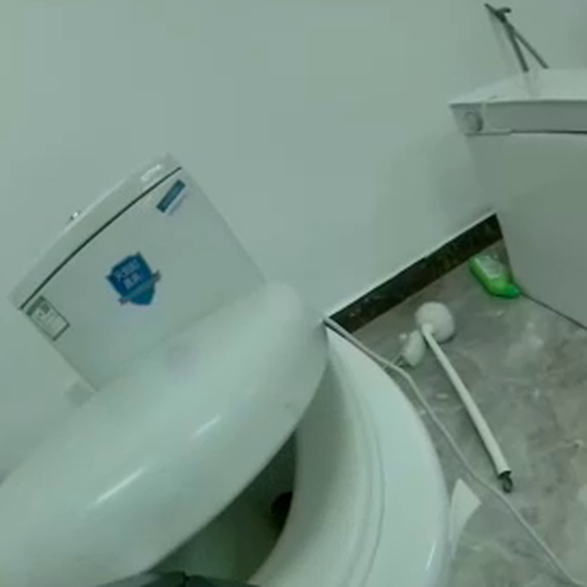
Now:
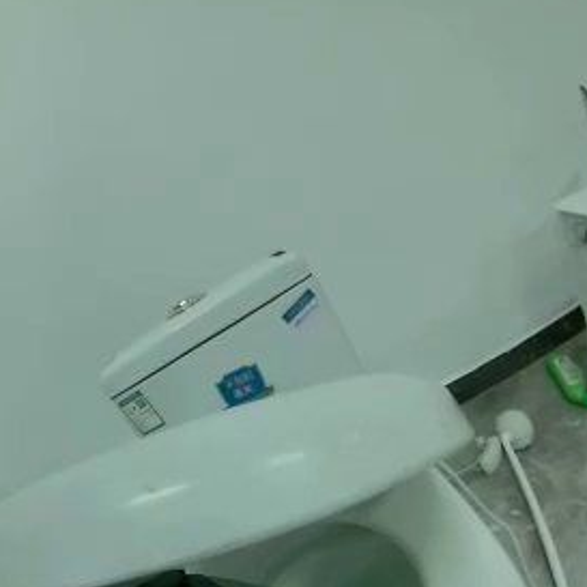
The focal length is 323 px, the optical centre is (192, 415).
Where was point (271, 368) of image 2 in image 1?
[154, 256]
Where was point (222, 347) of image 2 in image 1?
[107, 242]
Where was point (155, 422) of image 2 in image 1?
[61, 325]
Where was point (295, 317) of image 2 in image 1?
[169, 206]
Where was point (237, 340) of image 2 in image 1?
[119, 234]
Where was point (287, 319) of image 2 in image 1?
[161, 209]
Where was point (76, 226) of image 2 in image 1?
out of view
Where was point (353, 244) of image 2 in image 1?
[255, 162]
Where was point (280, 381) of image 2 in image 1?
[165, 269]
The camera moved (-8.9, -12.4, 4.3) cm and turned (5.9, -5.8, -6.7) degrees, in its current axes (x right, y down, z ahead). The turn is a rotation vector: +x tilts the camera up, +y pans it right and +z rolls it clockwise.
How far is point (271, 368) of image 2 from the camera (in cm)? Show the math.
In image 1: (154, 256)
Lens distortion: too large to triangulate
Depth by eye ≈ 42.1 cm
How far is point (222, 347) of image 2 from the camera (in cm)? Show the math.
In image 1: (107, 242)
Lens distortion: too large to triangulate
Depth by eye ≈ 41.4 cm
